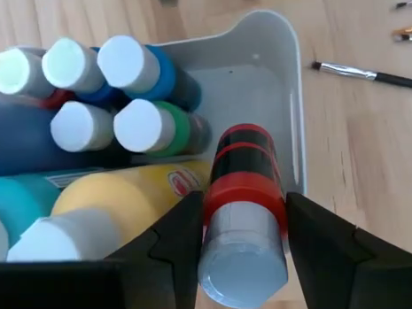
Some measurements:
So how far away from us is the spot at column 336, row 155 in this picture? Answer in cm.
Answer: Depth: 22 cm.
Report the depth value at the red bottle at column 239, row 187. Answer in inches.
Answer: Its depth is about 4 in.
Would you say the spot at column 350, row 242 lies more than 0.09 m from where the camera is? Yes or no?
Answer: no
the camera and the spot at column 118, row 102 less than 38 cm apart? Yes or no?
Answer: yes
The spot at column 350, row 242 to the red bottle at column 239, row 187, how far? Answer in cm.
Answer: My estimate is 4 cm.
